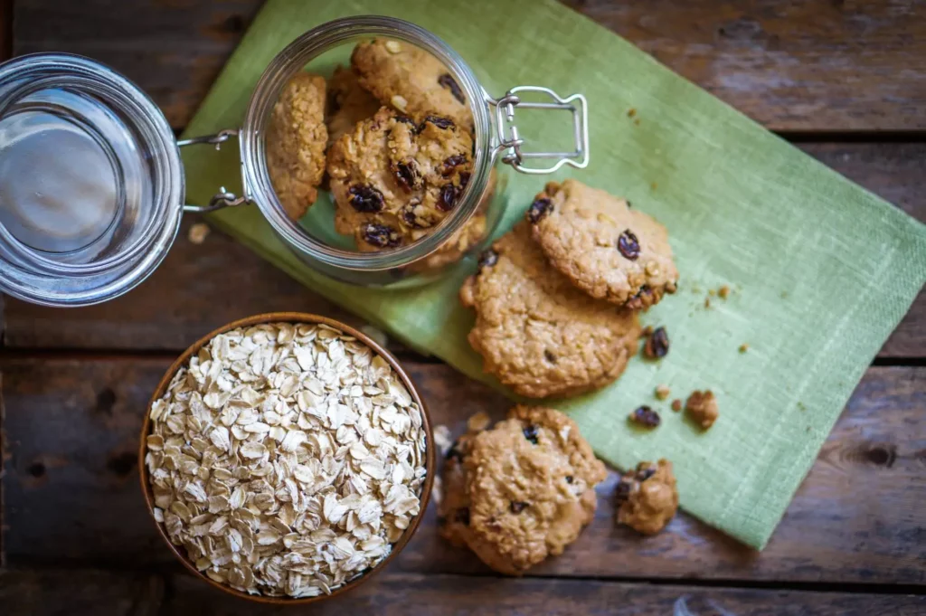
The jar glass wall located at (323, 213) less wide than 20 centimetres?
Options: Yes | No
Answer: Yes
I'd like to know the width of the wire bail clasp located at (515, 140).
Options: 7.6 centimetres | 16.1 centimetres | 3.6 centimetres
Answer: 3.6 centimetres
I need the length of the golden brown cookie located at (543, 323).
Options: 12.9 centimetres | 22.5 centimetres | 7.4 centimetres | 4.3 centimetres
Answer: 7.4 centimetres
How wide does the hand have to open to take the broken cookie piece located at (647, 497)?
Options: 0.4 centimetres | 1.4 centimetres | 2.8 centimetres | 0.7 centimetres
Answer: 2.8 centimetres
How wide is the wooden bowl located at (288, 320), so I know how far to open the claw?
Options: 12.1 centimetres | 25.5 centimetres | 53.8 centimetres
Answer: 12.1 centimetres
